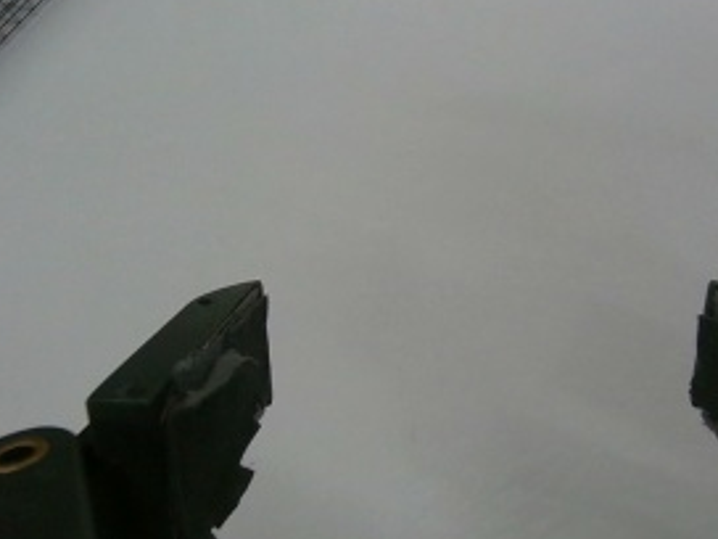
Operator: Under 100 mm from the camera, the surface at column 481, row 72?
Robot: No.
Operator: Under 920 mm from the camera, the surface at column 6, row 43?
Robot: Yes.
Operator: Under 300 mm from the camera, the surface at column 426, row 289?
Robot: Yes.
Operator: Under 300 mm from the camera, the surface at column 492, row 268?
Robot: Yes.
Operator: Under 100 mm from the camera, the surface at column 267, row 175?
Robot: No.
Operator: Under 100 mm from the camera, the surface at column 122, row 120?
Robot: No.
